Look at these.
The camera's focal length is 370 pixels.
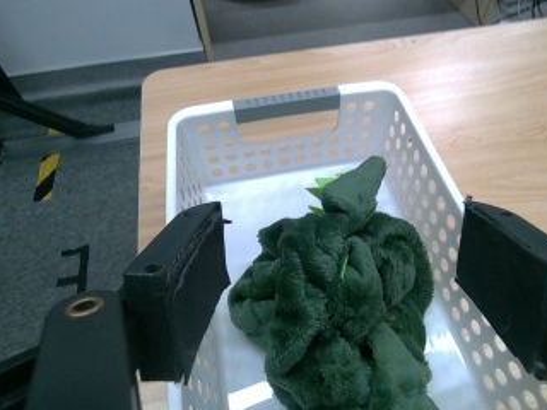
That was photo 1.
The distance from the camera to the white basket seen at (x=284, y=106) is 276 millimeters.
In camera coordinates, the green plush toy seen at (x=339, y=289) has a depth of 166 millimeters.
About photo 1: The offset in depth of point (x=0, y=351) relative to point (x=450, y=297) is 641 millimeters.
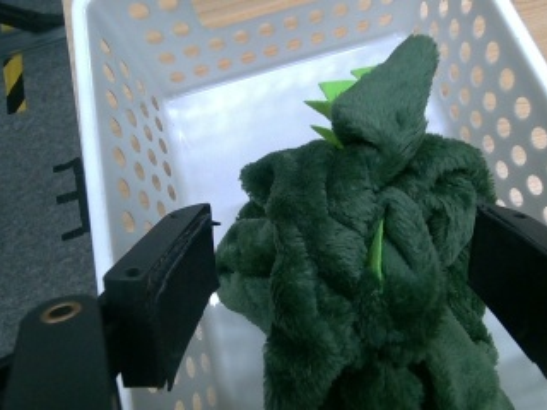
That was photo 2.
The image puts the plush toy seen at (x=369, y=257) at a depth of 107 millimeters.
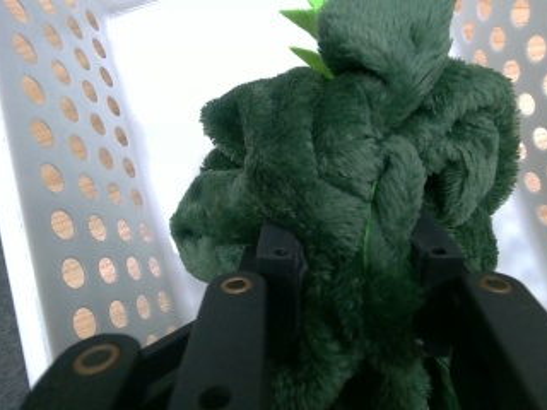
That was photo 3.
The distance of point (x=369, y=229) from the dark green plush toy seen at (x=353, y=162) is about 14 millimeters.
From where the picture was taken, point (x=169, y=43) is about 180 millimeters away.
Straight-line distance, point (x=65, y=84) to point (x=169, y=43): 62 millimeters.
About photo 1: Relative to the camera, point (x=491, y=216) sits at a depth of 84 millimeters.
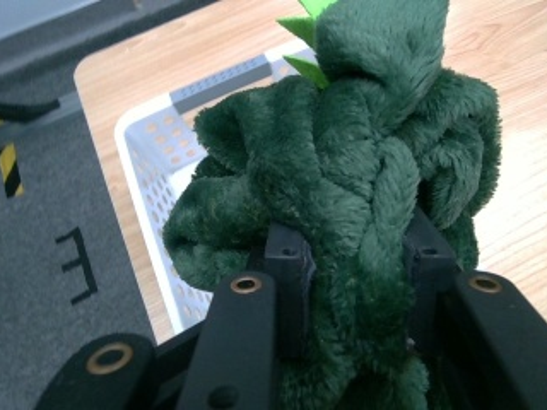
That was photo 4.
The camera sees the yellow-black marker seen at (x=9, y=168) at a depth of 1152 millimeters.
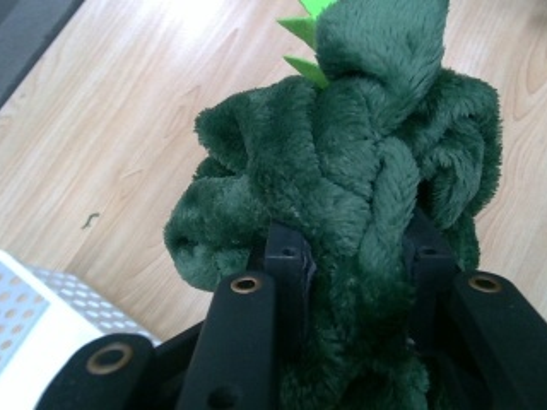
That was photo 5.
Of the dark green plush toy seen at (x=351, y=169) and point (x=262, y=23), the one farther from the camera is point (x=262, y=23).
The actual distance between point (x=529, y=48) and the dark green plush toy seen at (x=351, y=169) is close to 331 millimeters.
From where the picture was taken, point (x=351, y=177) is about 74 millimeters away.
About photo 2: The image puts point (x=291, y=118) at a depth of 217 millimeters.
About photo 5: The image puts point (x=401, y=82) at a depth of 73 millimeters.
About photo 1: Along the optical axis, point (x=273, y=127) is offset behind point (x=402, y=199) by 56 millimeters.
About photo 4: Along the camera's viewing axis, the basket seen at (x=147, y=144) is 301 millimeters out.
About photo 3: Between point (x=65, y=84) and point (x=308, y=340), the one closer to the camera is point (x=308, y=340).
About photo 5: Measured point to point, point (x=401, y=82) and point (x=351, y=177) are 21 millimeters apart.
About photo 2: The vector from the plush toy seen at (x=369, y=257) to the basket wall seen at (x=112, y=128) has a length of 116 millimeters.
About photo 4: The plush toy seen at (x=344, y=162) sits 74 millimeters from the camera.
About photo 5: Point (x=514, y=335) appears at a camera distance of 54 millimeters.
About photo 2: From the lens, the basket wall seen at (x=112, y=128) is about 157 millimeters away.
